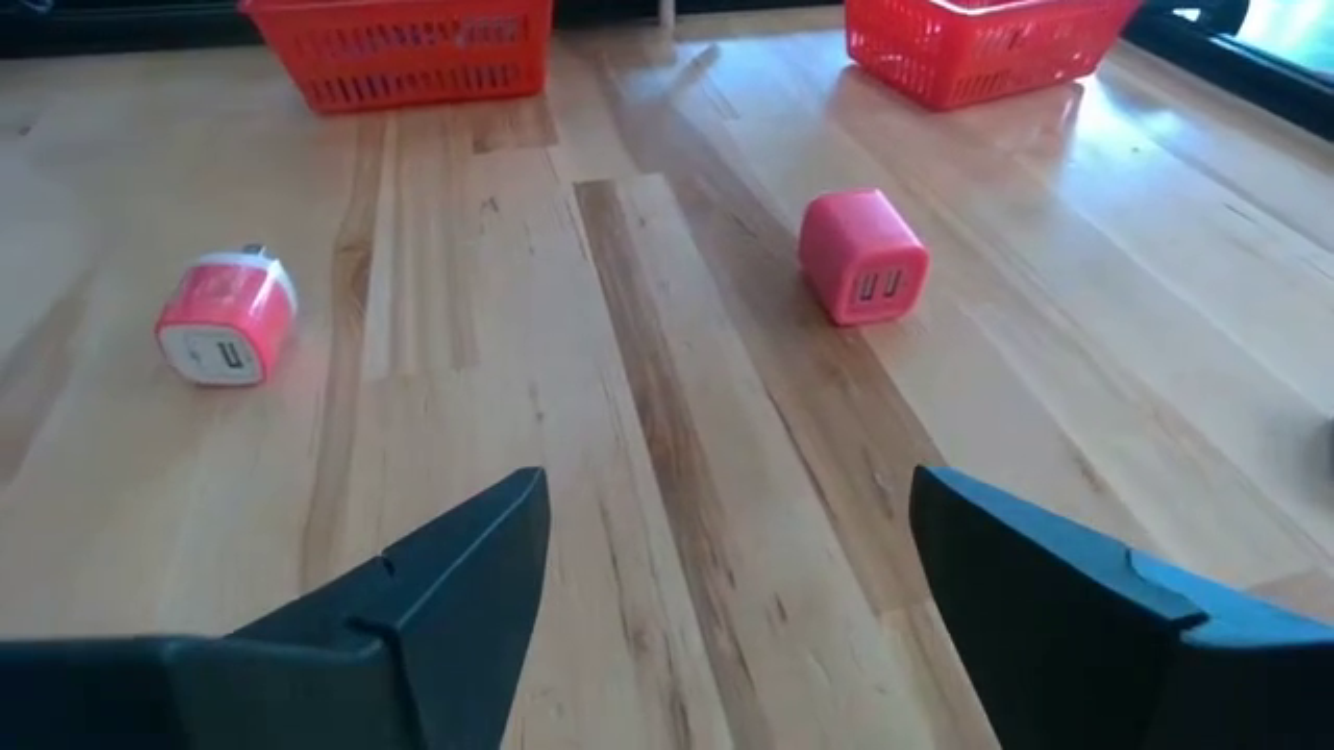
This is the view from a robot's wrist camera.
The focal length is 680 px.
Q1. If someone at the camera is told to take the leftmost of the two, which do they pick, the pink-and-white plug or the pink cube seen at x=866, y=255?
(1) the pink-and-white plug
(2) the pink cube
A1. 1

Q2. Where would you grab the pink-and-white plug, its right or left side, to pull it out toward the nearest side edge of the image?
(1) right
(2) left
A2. 2

